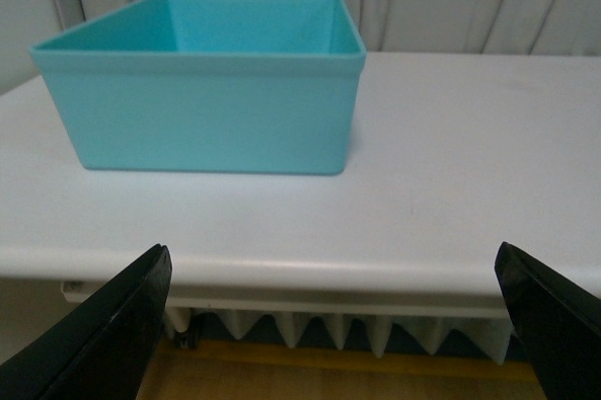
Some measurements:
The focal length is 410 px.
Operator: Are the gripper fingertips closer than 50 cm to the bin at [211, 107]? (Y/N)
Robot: Y
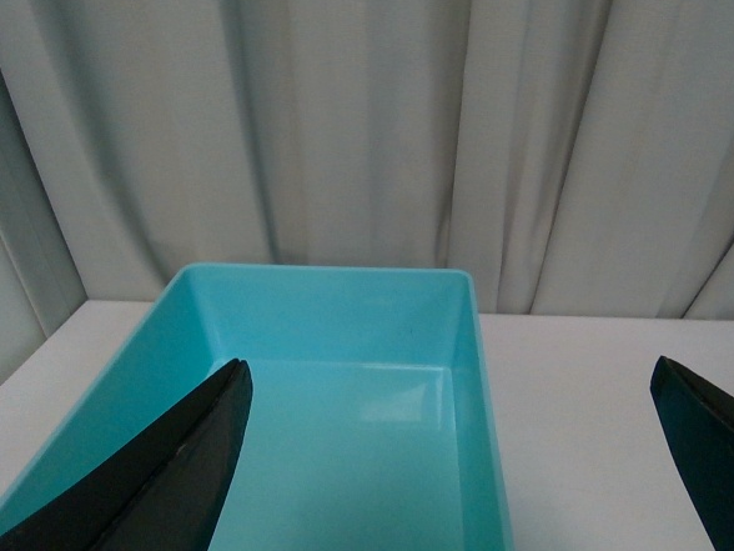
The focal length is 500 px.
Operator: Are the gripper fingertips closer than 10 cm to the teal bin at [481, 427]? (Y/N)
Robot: N
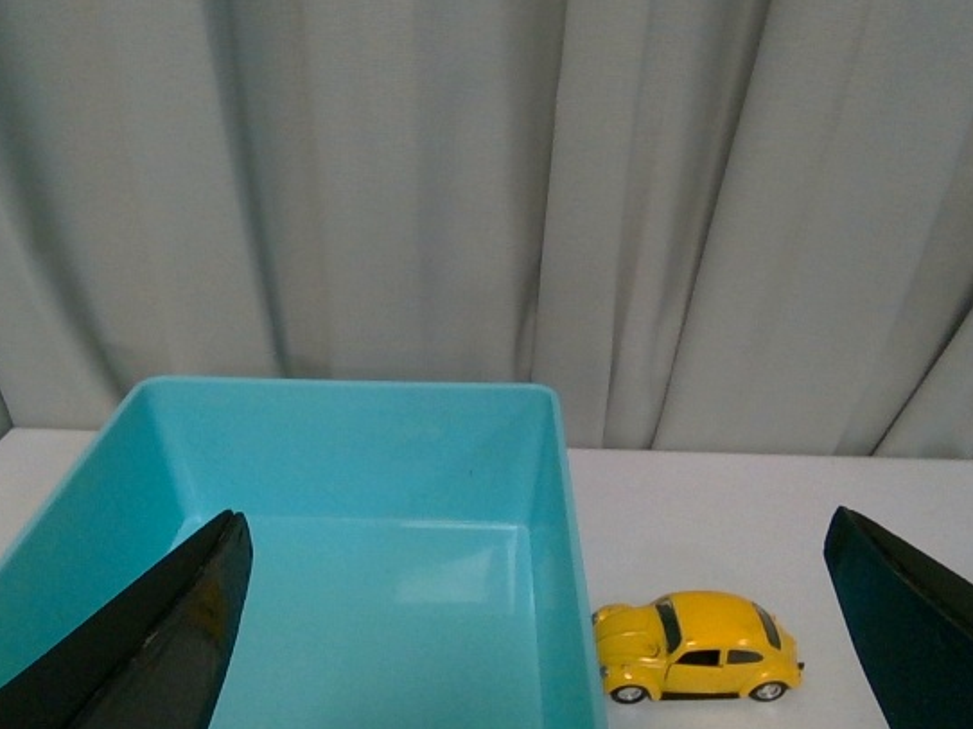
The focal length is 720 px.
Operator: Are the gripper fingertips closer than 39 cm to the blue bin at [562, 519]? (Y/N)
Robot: Y
